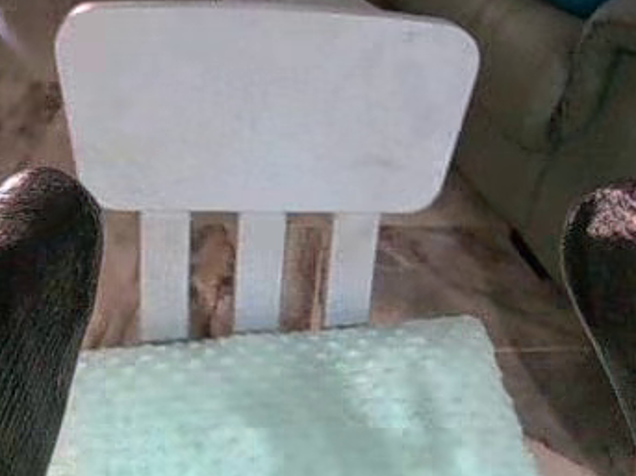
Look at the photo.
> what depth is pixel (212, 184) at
Approx. 26.4 in.
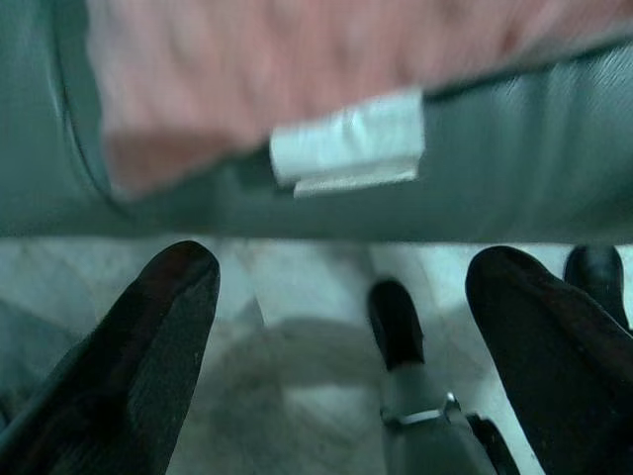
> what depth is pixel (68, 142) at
Approx. 6.5 in.
